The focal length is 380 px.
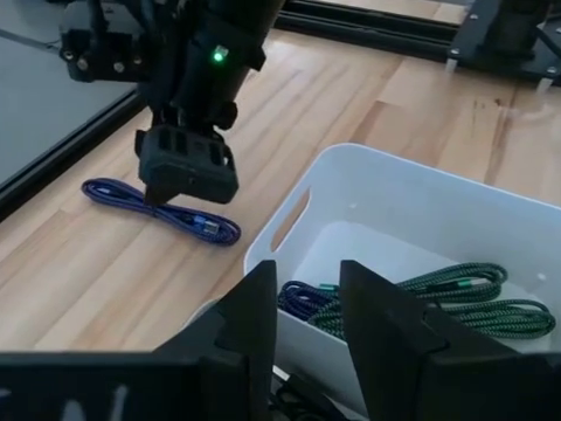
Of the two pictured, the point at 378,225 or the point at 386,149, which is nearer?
the point at 378,225

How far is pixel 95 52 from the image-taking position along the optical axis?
0.209m

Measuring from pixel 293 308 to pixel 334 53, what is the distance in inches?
15.56

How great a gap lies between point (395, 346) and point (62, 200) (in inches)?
15.10

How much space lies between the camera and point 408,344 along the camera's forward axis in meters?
0.064

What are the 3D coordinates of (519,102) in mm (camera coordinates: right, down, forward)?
(273, -123, 432)

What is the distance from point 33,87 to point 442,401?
8.706 feet

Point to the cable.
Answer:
[163,211]

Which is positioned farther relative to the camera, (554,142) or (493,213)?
(554,142)

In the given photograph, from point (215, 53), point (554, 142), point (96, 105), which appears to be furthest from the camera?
point (96, 105)

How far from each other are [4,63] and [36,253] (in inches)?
105.98

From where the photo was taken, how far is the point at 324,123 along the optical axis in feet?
1.395

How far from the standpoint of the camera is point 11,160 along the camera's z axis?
174.5 cm

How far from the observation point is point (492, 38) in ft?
1.489

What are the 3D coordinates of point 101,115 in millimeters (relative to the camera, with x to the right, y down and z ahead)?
(-206, -109, 431)

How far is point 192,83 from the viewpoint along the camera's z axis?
0.761 feet

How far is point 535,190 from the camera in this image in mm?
348

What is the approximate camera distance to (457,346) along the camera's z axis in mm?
60
